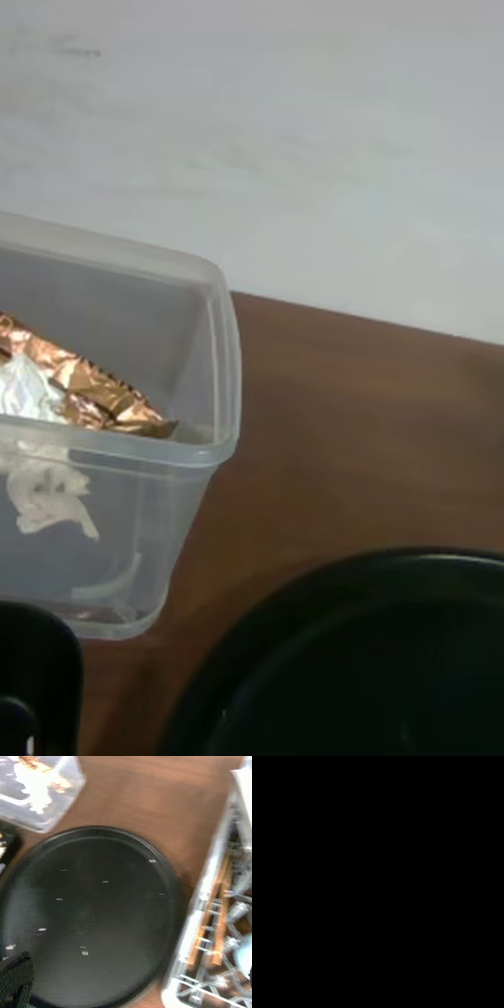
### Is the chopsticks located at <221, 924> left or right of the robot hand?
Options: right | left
right

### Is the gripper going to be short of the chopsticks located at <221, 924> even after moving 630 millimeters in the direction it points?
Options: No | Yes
No

